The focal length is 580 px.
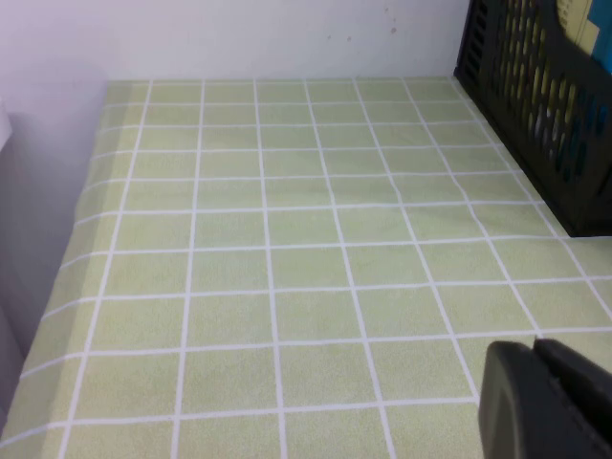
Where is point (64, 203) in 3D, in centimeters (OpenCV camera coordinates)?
(-26.5, -3.5, 63.8)

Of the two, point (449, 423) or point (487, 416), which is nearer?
point (487, 416)

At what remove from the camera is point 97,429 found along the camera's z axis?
277 millimetres

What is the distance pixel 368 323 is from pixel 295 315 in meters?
0.042

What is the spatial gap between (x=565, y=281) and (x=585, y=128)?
104 millimetres

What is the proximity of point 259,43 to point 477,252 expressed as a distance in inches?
11.83

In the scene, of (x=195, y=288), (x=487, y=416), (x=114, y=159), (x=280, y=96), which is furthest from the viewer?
(x=280, y=96)

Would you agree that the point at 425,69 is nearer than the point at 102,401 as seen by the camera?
No

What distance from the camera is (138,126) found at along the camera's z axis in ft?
1.616

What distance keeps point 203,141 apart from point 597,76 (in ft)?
0.956

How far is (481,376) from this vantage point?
0.309 metres

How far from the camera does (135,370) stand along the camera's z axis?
11.94 inches

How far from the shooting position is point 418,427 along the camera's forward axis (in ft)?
0.931

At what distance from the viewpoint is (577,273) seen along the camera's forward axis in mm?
372

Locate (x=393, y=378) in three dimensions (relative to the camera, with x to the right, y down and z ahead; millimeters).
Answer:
(45, 75, 305)

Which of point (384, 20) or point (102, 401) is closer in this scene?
point (102, 401)

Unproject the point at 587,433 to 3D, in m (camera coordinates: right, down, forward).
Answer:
(0.038, 0.027, 0.080)

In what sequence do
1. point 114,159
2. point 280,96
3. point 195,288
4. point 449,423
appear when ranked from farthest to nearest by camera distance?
point 280,96, point 114,159, point 195,288, point 449,423

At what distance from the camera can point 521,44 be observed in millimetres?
462

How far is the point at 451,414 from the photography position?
290 mm

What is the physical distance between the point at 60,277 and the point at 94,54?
26.9 cm

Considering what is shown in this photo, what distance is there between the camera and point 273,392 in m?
0.296

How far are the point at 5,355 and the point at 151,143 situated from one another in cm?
36.4
